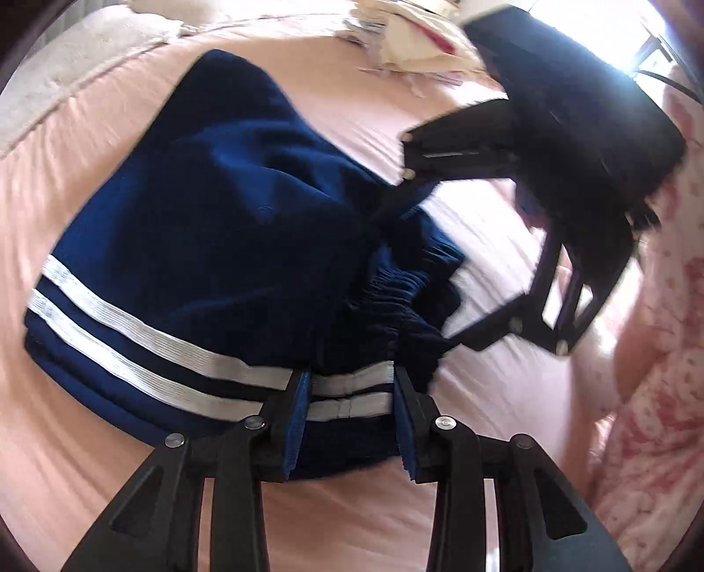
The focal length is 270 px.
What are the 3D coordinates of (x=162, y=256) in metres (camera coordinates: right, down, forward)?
(-0.099, -0.023, 0.118)

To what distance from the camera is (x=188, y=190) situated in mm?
127

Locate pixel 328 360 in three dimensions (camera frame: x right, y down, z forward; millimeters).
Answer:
(-10, 28, 127)

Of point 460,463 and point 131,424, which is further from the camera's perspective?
point 131,424

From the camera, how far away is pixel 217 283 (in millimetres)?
124

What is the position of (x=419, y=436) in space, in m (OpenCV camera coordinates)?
(0.021, 0.041, 0.073)

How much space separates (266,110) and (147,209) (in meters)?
0.112

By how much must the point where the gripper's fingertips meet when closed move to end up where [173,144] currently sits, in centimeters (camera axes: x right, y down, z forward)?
(-11.9, -14.0, 0.2)

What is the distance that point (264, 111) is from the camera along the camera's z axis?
159 millimetres

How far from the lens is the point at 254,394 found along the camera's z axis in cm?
12.0

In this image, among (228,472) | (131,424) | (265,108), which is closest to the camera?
(228,472)

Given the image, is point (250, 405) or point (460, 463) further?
point (250, 405)

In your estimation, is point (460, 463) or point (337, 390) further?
point (337, 390)

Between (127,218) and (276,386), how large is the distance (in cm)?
13.2

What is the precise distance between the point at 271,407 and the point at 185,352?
5.9 cm

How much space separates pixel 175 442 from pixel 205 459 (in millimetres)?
11

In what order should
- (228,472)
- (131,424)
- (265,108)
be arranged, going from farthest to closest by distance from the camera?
(265,108)
(131,424)
(228,472)

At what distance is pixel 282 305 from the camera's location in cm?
12.6

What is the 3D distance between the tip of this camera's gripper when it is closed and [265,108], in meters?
0.191

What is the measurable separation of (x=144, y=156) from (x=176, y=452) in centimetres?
18.2

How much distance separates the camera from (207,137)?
0.138 metres

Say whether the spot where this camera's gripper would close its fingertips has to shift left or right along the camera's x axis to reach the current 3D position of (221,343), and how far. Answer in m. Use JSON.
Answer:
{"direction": "left", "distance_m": 0.060}

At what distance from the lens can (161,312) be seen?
11.2cm

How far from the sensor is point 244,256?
0.423 feet

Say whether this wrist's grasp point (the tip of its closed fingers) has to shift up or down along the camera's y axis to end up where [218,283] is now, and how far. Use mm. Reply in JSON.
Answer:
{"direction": "up", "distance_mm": 43}

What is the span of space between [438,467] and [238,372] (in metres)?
0.097

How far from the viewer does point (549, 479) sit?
45mm
